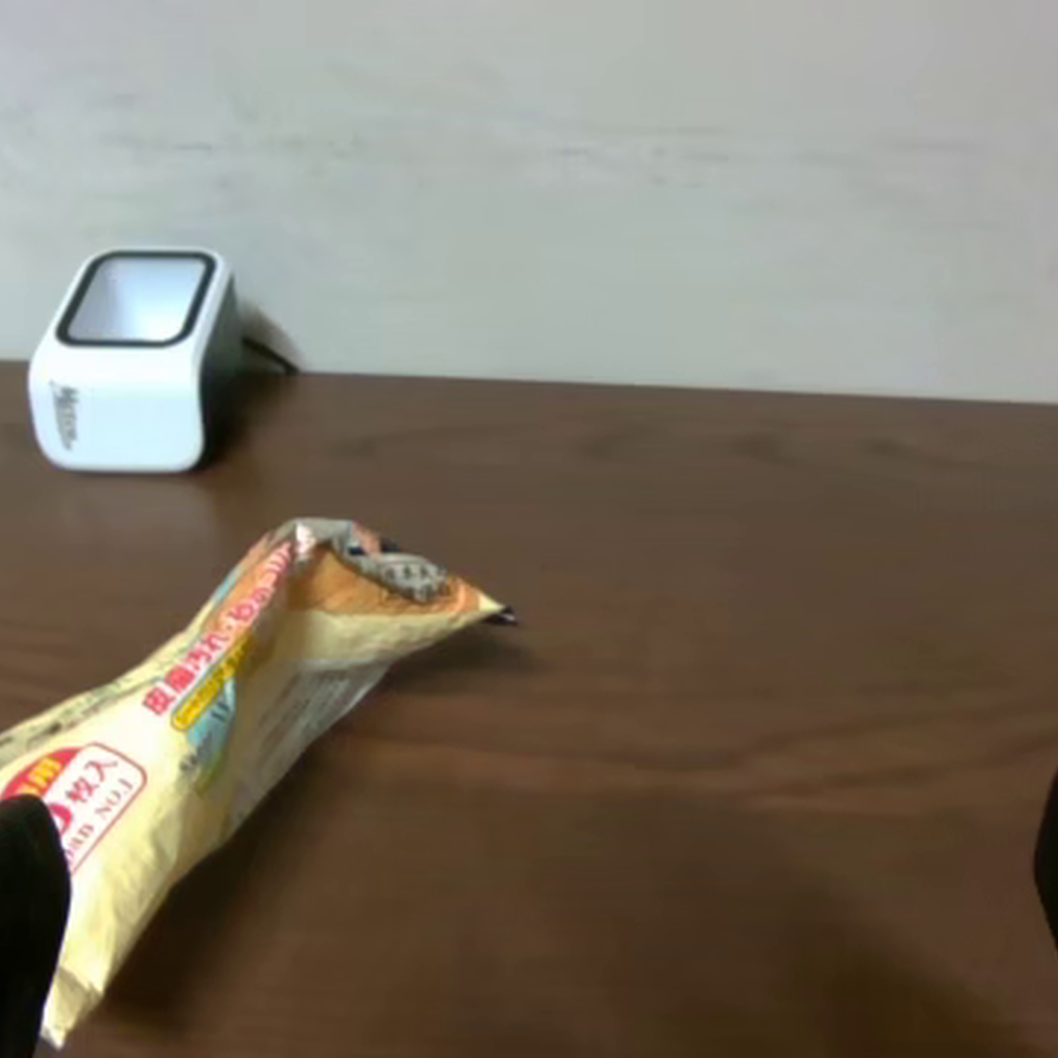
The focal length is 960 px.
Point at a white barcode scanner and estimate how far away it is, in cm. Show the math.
Location: (145, 327)
Edges: (33, 361), (236, 361)
Apparent size = 236 - 33 = 203 px
Real size ≈ 10.1 cm
Distance = focal length · real size / apparent size = 960 · 10.1 / 203 = 47.8 cm
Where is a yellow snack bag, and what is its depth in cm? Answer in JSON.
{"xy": [160, 753], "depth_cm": 23.6}
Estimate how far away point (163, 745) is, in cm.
23.7
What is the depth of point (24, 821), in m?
0.088
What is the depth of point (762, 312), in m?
0.580
